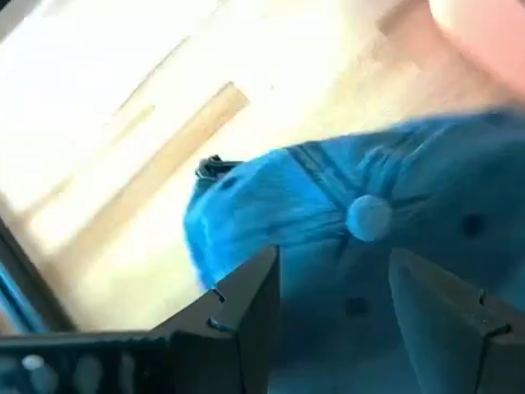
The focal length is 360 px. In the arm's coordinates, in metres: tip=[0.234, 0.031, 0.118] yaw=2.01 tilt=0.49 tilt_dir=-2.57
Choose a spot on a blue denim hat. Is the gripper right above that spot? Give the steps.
Blue denim hat: at (443, 186)
Where the gripper would land: (338, 258)
Gap right in the image ≈ 0.045 m
Gap up in the image ≈ 0.030 m
Image right, in the arm's axes = (cos(yaw), sin(yaw)) = (cos(2.01), sin(2.01)) = (-0.425, 0.905)
Image up, in the arm's axes = (-sin(yaw), cos(yaw)) = (-0.905, -0.425)
Move = gap right × image right + gap up × image up = 0.045 × (-0.425, 0.905) + 0.030 × (-0.905, -0.425) = (-0.046, 0.028) m
New position = tip + move = (0.234, 0.031) + (-0.046, 0.028) = (0.188, 0.059) m
Length of the move = √((-0.046)² + 0.028²) = 0.054 m
Lined up (within 0.02 m)? 0.054 ≥ 0.02, so no
